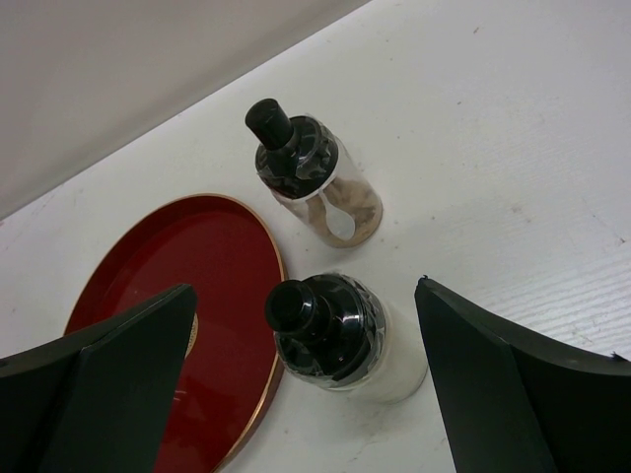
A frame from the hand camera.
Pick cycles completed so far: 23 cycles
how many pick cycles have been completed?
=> 23 pick cycles have been completed.
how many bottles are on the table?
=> Two bottles
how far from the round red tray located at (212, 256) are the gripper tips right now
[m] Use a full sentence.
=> The round red tray located at (212, 256) lies roughly 0.285 m from the fingertips.
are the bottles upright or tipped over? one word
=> Upright
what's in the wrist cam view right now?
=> Two dark-topped bottles stand on a white surface beside a round red tray, with dark gripper fingers at the bottom edge.
